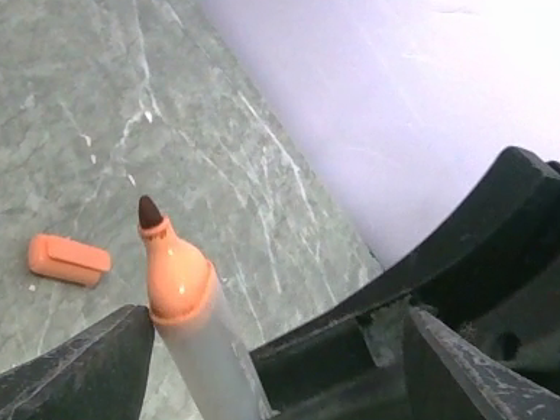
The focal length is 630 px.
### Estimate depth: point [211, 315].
About 14.9 cm

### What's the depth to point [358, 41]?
About 68.1 cm

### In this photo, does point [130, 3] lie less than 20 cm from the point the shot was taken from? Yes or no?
No

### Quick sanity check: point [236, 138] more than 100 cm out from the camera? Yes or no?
No

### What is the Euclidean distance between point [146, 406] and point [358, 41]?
About 46.3 cm

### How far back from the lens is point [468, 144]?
About 67.2 cm

